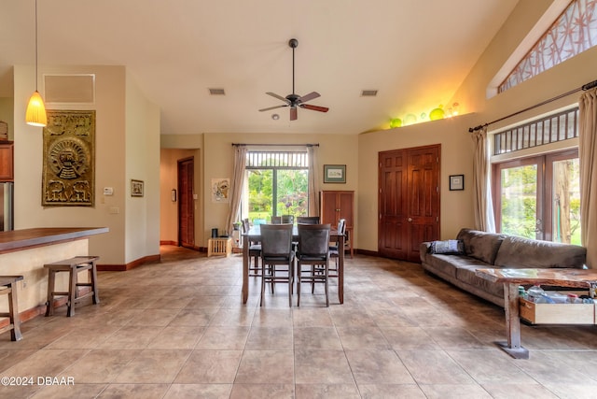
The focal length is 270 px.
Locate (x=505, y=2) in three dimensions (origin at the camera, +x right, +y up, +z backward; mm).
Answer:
(3013, 2870, -4004)

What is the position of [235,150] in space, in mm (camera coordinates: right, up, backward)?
(-1545, 1190, -6738)

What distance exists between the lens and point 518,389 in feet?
6.18

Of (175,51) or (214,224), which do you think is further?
(214,224)

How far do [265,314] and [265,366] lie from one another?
1.02 meters

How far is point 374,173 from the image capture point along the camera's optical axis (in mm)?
6535

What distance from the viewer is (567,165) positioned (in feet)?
11.4

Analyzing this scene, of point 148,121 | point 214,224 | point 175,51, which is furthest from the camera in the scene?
point 214,224

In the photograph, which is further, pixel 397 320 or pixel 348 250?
pixel 348 250

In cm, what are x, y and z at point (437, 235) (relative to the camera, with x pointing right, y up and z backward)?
(275, -72, -545)

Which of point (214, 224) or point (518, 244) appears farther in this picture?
point (214, 224)

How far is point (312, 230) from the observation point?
3471mm

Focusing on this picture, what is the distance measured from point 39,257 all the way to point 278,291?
2848 mm

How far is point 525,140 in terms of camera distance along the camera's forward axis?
4.01 m

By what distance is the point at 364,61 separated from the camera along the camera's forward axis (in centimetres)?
482

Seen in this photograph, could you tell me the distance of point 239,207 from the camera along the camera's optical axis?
6.78 metres

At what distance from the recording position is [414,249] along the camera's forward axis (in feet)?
18.9

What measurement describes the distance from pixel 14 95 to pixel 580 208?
8581 mm

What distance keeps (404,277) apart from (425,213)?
161 centimetres

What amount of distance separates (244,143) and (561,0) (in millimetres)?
5818

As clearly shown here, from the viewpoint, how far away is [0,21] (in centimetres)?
413

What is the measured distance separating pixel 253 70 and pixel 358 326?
448cm

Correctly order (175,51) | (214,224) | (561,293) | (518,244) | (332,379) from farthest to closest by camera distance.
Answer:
(214,224) > (175,51) > (518,244) > (561,293) > (332,379)
